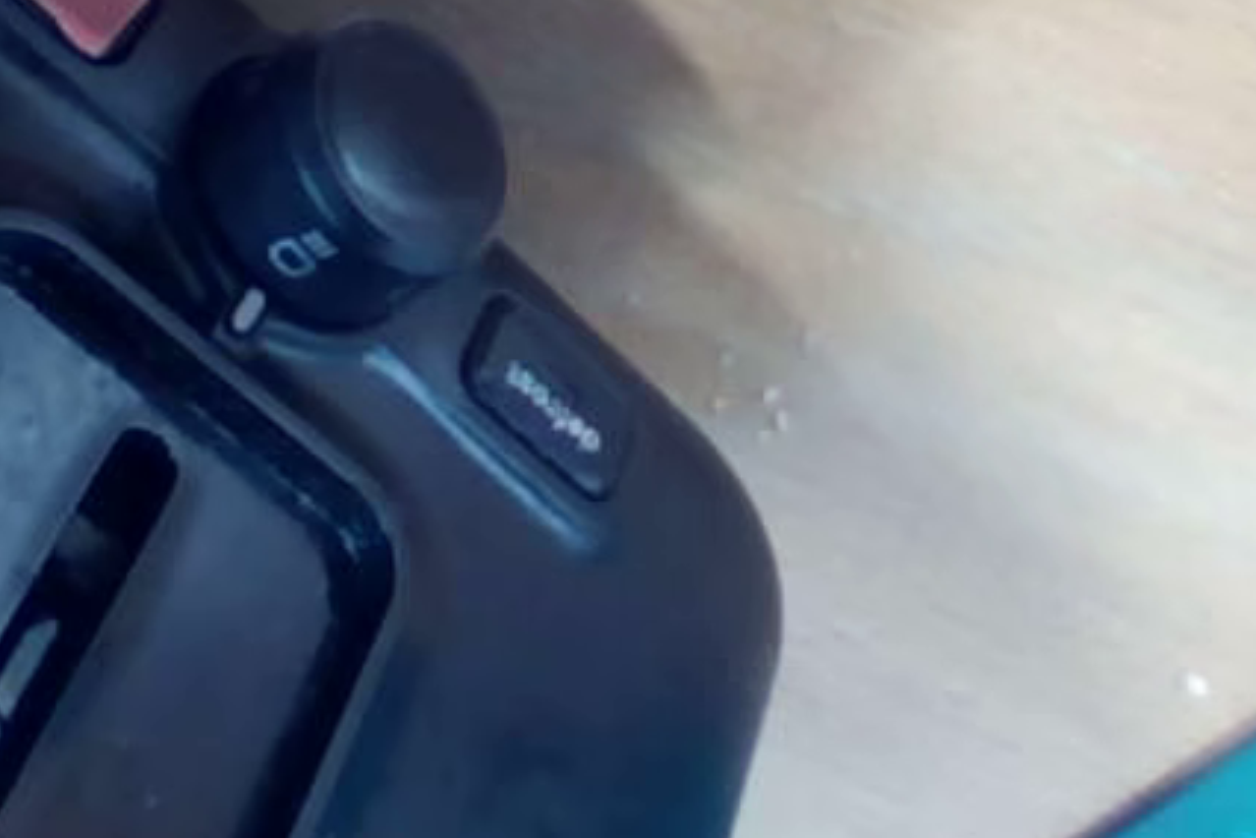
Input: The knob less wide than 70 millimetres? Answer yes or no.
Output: Yes.
